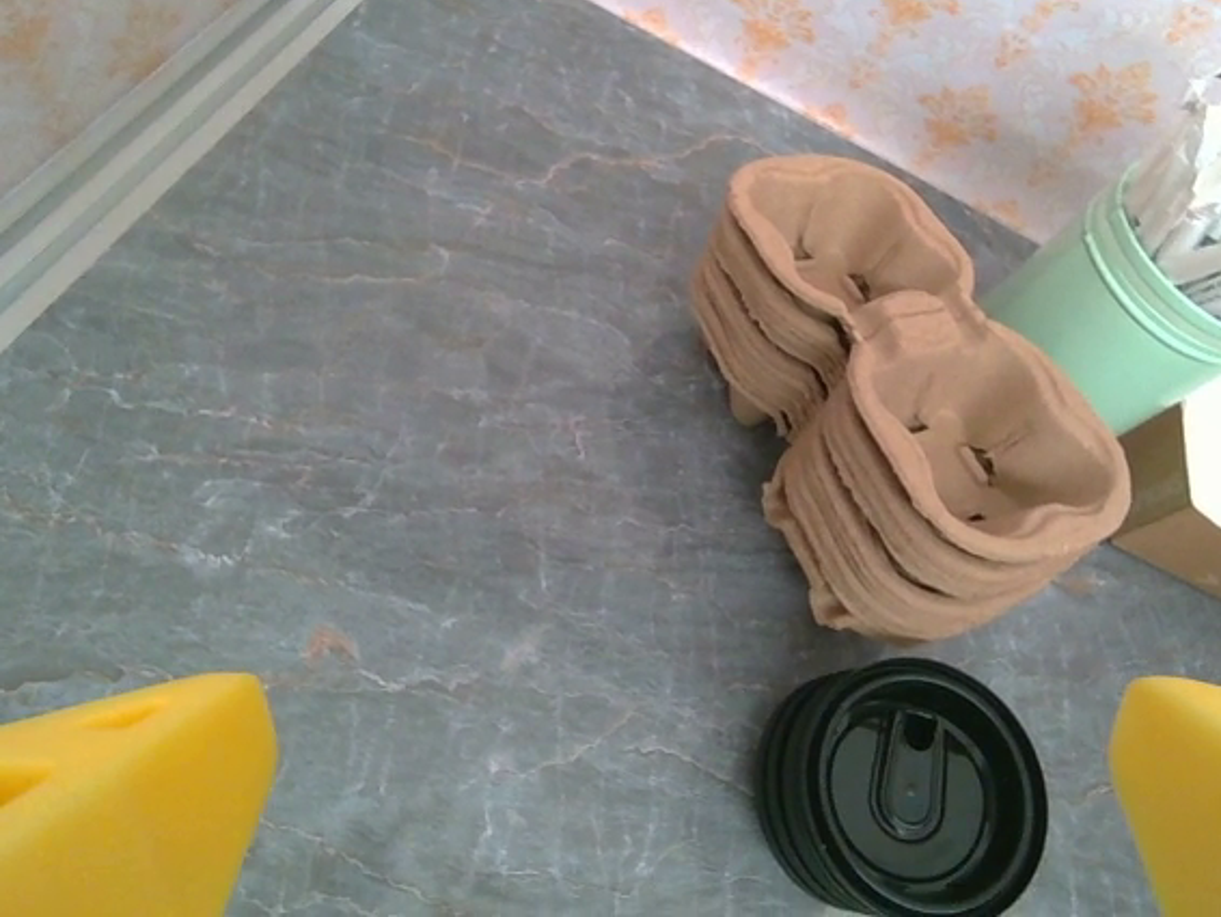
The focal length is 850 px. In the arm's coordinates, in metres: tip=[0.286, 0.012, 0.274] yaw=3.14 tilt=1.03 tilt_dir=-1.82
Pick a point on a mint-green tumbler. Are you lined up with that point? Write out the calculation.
Mint-green tumbler: at (1122, 324)
Spot straight below the gripper: (432, 839)
Error right in the image ≈ 0.258 m
Error up in the image ≈ 0.202 m
Image right, in the arm's axes = (cos(yaw), sin(yaw)) = (cos(3.14), sin(3.14)) = (-1.000, 0.002)
Image up, in the arm's axes = (-sin(yaw), cos(yaw)) = (-0.002, -1.000)
Move = error right × image right + error up × image up = 0.258 × (-1.000, 0.002) + 0.202 × (-0.002, -1.000) = (-0.258, -0.201) m
Target = tip + move = (0.286, 0.012) + (-0.258, -0.201) = (0.028, -0.189) m
Distance to move = √((-0.258)² + (-0.201)²) = 0.327 m
Lined up (within 0.02 m)? 0.327 ≥ 0.02, so no
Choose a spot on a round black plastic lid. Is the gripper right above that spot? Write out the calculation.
Round black plastic lid: at (902, 788)
Spot straight below the gripper: (432, 839)
Error right in the image ≈ 0.163 m
Error up in the image ≈ 0.016 m
Image right, in the arm's axes = (cos(yaw), sin(yaw)) = (cos(3.14), sin(3.14)) = (-1.000, 0.002)
Image up, in the arm's axes = (-sin(yaw), cos(yaw)) = (-0.002, -1.000)
Move = error right × image right + error up × image up = 0.163 × (-1.000, 0.002) + 0.016 × (-0.002, -1.000) = (-0.163, -0.016) m
Target = tip + move = (0.286, 0.012) + (-0.163, -0.016) = (0.123, -0.004) m
Distance to move = √((-0.163)² + (-0.016)²) = 0.164 m
Lined up (within 0.02 m)? 0.164 ≥ 0.02, so no
